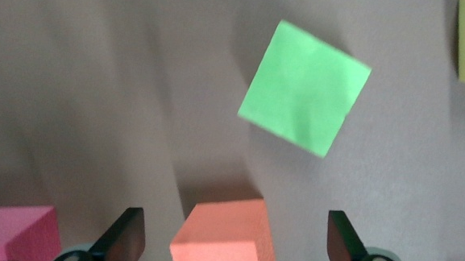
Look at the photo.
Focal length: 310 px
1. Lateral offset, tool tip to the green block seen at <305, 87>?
right by 0.038 meters
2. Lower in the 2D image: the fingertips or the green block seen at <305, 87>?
the fingertips
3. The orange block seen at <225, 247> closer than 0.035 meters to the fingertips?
no
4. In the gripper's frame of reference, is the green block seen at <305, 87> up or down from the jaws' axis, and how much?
up by 0.073 meters
